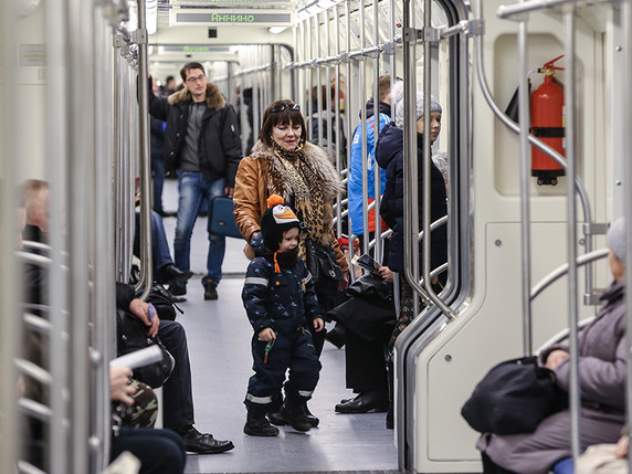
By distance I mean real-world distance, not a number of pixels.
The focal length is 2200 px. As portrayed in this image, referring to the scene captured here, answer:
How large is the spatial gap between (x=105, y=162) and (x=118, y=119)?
16.0 ft

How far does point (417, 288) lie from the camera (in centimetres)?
940

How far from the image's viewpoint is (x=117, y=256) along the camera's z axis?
10219 mm

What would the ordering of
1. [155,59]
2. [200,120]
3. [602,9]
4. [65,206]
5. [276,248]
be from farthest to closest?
[155,59] > [200,120] > [276,248] > [602,9] > [65,206]

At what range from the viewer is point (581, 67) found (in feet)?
28.9

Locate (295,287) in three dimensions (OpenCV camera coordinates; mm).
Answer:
(-97, 242, 10484)

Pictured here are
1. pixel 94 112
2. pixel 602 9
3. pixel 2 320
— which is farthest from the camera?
pixel 602 9

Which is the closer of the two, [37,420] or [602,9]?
[37,420]

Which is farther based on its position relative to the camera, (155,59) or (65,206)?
(155,59)

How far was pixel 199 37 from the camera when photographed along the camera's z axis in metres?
22.6

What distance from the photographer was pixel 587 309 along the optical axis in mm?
8856

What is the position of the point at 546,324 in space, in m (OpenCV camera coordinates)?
(0.95, 0.36, 9.06)

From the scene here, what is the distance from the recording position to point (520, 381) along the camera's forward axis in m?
6.62

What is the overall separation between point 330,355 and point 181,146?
491cm

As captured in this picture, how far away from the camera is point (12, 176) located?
371cm

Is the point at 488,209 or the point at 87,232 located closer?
the point at 87,232

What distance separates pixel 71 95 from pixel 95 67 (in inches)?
45.3

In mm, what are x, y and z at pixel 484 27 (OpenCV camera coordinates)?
(657, -818, 8584)

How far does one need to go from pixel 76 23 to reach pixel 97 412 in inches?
53.7

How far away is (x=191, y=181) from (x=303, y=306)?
28.6ft

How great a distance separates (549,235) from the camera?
355 inches

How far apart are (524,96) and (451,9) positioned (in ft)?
7.46

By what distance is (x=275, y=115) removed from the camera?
1153 centimetres
